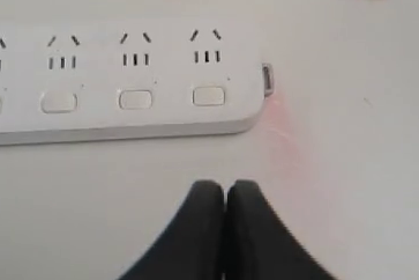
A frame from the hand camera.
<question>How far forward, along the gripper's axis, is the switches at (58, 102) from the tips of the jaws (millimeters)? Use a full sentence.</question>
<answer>The axial distance from the jaws to the switches at (58, 102) is 202 millimeters.</answer>
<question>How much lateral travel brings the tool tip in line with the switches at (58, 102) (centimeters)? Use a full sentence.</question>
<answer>To be in line with the switches at (58, 102), the fingertips should slide 8.9 centimeters to the left.</answer>
